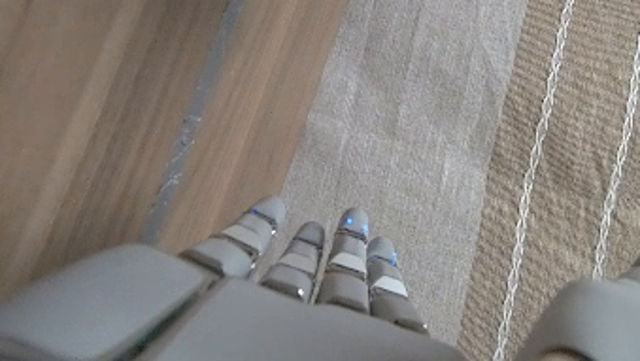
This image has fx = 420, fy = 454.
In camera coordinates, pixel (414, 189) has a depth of 0.51 m.
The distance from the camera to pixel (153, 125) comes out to 0.23 m.
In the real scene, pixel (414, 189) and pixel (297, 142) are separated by 0.15 m, point to point.
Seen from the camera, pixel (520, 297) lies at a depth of 0.47 m.
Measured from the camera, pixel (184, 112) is 0.26 m away.
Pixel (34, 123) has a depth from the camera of 0.17 m.
